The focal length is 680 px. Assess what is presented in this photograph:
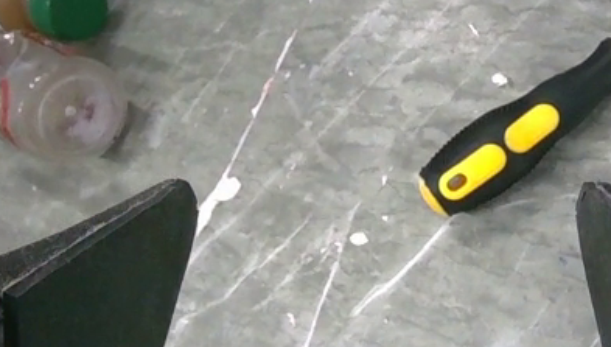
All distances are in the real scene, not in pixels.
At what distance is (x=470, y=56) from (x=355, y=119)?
62 mm

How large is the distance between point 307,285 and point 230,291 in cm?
4.1

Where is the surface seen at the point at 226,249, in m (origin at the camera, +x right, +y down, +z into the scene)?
(-0.037, 0.036, 0.340)

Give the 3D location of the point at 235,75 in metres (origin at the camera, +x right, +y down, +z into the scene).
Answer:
(-0.036, -0.053, 0.367)

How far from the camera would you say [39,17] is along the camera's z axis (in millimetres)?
397

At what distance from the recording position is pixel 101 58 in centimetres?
42.2

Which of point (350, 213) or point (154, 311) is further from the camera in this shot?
point (350, 213)

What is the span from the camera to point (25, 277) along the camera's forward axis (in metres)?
0.098

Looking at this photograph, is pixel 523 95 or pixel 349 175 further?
pixel 349 175

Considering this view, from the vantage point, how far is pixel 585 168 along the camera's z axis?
261 mm

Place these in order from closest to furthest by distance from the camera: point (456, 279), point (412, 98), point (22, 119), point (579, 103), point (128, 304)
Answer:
point (128, 304) → point (579, 103) → point (456, 279) → point (412, 98) → point (22, 119)

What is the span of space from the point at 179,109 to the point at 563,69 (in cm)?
20.7

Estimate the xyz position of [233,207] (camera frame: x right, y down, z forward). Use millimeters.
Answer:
(-34, 16, 345)

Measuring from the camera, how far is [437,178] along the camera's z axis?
26.2 cm

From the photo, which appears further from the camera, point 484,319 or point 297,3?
point 297,3

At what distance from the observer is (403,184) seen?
30.1cm

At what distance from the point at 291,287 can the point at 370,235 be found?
0.145ft

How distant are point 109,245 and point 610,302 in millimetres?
89

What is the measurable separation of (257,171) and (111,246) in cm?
22.6

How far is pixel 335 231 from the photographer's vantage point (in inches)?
12.29

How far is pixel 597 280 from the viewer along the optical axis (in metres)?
0.131

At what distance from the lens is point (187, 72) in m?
0.384

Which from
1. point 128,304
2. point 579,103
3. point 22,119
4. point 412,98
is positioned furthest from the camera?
point 22,119
